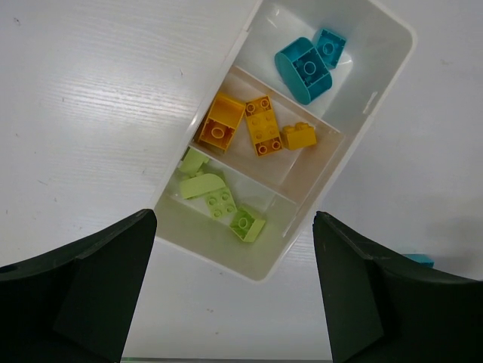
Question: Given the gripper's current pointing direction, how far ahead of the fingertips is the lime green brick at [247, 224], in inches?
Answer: About 4.1 inches, forward only.

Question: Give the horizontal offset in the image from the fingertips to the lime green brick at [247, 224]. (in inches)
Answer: 0.5 inches to the right, more or less.

